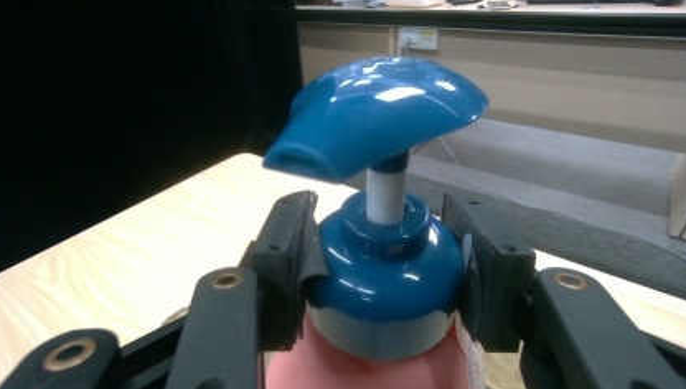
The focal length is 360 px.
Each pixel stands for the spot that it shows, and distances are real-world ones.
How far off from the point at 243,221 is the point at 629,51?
1.339 meters

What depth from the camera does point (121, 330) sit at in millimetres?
361

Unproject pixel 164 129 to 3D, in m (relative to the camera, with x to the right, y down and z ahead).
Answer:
(-0.540, -0.197, 1.076)

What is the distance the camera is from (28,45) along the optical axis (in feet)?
2.471

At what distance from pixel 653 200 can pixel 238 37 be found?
5.822 ft

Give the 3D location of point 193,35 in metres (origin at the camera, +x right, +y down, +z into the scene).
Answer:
(-0.467, -0.498, 1.114)

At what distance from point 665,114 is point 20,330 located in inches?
65.13

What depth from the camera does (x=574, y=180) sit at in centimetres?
164.7

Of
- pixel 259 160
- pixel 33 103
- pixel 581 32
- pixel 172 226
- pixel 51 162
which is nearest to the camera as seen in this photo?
pixel 172 226

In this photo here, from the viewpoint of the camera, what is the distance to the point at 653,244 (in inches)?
50.09

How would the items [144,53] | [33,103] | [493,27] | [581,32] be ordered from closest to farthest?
[33,103], [144,53], [581,32], [493,27]

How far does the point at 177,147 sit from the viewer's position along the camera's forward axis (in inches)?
44.54

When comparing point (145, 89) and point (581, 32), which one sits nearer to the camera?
point (145, 89)

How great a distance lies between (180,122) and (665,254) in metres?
1.683

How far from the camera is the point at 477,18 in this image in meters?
1.291

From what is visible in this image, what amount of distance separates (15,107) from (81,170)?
0.625ft

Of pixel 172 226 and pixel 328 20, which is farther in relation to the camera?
pixel 328 20

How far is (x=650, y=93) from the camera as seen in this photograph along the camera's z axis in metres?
1.165

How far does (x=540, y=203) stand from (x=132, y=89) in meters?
1.548

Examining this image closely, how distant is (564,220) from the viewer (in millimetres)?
1420

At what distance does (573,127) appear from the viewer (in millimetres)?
1349

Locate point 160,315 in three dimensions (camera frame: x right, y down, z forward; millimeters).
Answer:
(-191, 127, 374)

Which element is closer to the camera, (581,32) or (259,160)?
(259,160)
